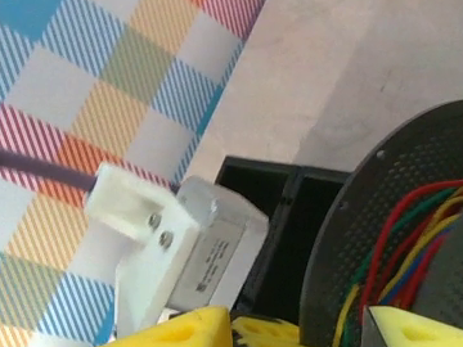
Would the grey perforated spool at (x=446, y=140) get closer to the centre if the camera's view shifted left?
no
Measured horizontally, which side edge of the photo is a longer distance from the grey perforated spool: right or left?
left
